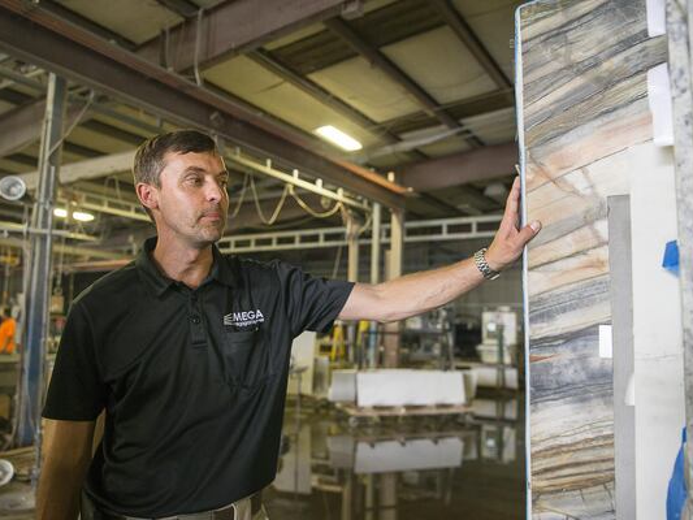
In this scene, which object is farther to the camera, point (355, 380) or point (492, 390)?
point (492, 390)

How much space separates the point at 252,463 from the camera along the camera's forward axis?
5.22ft

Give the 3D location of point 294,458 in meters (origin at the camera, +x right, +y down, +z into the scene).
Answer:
(-0.55, 2.09, 5.51)

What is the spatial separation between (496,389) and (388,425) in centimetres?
495

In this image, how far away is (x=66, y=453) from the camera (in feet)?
5.11

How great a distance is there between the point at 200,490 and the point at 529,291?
3.56 ft

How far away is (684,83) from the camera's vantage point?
59 centimetres

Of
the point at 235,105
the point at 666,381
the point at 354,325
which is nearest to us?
the point at 666,381

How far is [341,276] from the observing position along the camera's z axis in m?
18.7

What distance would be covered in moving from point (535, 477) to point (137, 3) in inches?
197

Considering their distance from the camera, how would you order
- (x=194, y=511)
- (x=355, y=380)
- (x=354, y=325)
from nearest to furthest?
(x=194, y=511), (x=355, y=380), (x=354, y=325)

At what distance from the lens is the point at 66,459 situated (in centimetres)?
156

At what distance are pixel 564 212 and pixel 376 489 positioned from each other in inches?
152

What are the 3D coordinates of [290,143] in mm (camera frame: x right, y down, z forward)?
(-641, -1338, 6005)

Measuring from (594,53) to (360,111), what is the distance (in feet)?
19.7

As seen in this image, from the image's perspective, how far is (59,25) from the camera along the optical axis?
12.2ft

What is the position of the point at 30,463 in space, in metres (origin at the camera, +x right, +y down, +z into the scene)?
(-2.36, 1.52, 3.94)

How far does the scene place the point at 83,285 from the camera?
20216 mm

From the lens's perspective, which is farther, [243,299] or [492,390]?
[492,390]

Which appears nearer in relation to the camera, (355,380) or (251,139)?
(251,139)

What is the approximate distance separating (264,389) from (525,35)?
128 centimetres

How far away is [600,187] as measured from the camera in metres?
1.25

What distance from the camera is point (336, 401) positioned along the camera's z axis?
712cm
